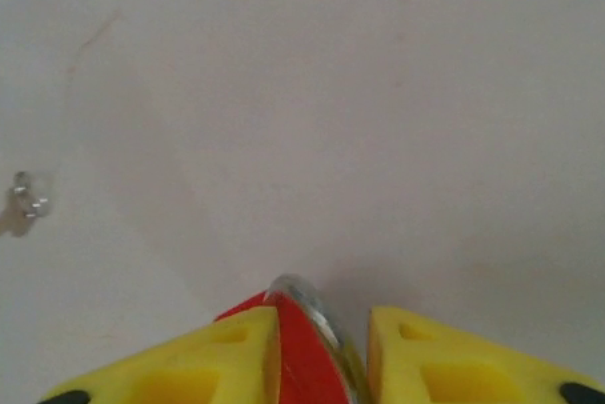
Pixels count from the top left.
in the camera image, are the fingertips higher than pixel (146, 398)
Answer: yes
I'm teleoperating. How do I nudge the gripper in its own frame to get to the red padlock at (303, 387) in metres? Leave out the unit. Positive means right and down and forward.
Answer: [-0.004, 0.020, 0.005]
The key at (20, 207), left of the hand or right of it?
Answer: left
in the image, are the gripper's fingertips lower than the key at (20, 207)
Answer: yes
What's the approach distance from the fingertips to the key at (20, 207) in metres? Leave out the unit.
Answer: 0.140
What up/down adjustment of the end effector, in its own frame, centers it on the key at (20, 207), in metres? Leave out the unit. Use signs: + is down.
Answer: 0.065
